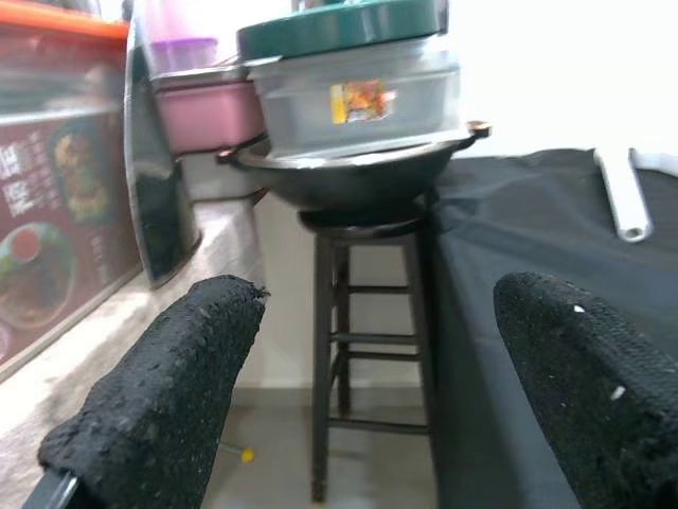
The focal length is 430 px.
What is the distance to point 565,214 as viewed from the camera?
0.563 metres

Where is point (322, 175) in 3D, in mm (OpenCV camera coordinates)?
(-30, -109, 606)

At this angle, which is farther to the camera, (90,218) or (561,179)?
(561,179)

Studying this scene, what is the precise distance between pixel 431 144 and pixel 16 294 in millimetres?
522

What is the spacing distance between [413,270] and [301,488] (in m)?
0.602

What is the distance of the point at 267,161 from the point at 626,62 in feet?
2.278

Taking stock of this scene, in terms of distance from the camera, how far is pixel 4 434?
315mm

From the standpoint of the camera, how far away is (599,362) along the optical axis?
0.065m

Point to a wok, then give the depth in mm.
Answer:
(355,175), 603 mm

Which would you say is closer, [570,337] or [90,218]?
[570,337]

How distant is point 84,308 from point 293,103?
41.1cm

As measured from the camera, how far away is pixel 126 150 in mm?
455

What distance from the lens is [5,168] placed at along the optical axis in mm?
361

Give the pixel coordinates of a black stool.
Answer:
[364, 349]

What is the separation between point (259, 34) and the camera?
59.5cm

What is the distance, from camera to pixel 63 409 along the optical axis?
36.3cm

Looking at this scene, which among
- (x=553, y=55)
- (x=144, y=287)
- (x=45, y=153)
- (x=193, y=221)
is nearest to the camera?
(x=45, y=153)

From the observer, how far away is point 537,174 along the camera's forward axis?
28.56 inches

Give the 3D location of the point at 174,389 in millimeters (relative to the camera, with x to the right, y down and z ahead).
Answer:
(-24, 20, 62)
